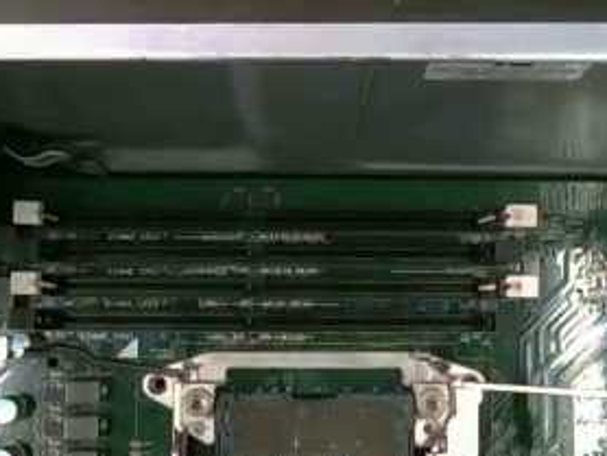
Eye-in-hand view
Tell me how far into the scene the spot at (311, 7) sits, measured from the camera.

around 12 centimeters

How much distance separates the camera from the spot at (293, 151)?

around 24 centimeters

From this vantage point, how far off is the spot at (540, 304)?

around 26 centimeters

what is distance between the spot at (540, 304) and the spot at (175, 230)

around 11 centimeters

Between the spot at (311, 7) and the spot at (197, 112), how far is it?

around 8 centimeters

I'm trying to figure out if the spot at (197, 112) or the spot at (7, 308) is closer to the camera. Which?

the spot at (197, 112)

Tell me how far it is between the spot at (7, 308) and the spot at (293, 151).

around 10 centimeters

Guess how far the spot at (68, 363) is from the lens.

around 26 centimeters

